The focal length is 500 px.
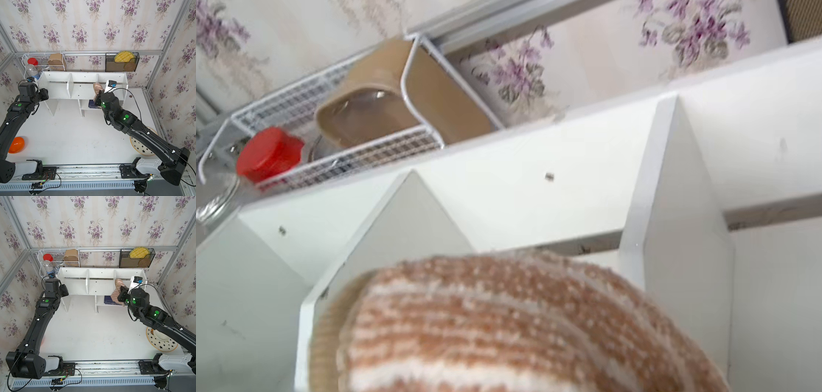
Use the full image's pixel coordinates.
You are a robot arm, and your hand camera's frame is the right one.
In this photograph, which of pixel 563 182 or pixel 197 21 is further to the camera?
pixel 197 21

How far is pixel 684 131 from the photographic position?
0.251m

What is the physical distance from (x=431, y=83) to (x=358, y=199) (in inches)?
7.16

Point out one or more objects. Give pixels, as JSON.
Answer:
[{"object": "cloth", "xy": [512, 372]}]

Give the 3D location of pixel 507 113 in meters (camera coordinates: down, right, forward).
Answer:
(-0.097, 0.004, 0.644)

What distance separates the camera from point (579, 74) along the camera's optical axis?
57.9 cm

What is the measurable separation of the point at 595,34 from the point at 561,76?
0.065 metres

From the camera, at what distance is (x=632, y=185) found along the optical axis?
297 millimetres

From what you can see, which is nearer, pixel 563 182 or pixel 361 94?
pixel 563 182

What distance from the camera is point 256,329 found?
1.431 ft

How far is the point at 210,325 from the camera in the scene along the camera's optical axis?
41.4cm

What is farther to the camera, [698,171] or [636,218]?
[698,171]

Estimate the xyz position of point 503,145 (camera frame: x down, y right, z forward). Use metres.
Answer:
(-0.028, -0.001, 0.310)

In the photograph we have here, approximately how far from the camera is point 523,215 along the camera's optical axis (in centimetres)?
33.8

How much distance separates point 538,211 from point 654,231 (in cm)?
14.2

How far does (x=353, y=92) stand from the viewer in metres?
0.512

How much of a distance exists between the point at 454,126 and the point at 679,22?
0.256 meters

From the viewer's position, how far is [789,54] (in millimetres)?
226
